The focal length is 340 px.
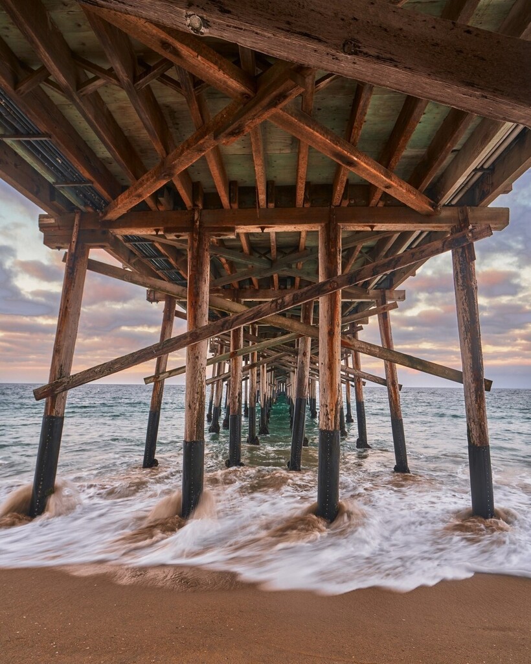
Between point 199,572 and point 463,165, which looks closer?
point 199,572

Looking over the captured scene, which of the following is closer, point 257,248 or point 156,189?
point 156,189

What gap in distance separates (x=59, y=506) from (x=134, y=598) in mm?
2812

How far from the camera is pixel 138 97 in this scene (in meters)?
2.94

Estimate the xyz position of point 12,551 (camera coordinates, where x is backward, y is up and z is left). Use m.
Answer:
(-3.24, -2.08, 2.40)

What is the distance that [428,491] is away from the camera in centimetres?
560

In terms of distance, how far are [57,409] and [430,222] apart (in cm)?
548

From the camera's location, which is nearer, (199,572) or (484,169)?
(199,572)

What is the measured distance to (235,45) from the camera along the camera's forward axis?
9.46 ft

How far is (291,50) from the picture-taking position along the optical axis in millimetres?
1120

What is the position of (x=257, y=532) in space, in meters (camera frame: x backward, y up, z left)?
(-3.67, -2.16, 0.09)

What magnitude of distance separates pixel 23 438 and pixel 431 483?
15558 mm

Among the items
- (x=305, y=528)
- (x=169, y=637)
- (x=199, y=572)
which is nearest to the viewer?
(x=169, y=637)

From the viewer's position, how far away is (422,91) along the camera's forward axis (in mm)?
1145

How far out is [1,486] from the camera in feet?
21.9

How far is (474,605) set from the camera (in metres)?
2.26

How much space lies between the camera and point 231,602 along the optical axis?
7.34 feet

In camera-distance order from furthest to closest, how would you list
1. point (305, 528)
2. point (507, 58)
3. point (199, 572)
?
point (305, 528), point (199, 572), point (507, 58)

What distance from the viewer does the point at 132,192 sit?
12.8ft

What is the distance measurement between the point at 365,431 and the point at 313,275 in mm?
5920

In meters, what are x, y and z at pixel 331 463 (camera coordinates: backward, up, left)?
(-4.06, -1.56, -0.78)

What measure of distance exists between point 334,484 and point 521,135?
435 centimetres

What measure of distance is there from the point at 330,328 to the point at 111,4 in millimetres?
3536
